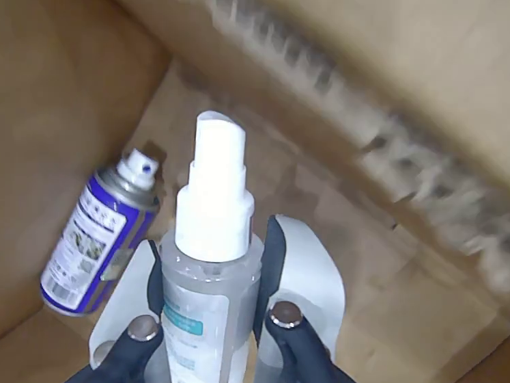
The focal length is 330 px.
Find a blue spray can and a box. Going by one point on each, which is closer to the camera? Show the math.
Blue spray can: at (97, 242), depth ≈ 20.1 cm
Box: at (37, 94), depth ≈ 11.8 cm
Compare the depths: 11.8 < 20.1
Answer: box
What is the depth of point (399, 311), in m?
0.229
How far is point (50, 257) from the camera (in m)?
0.213
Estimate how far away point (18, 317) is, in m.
0.231
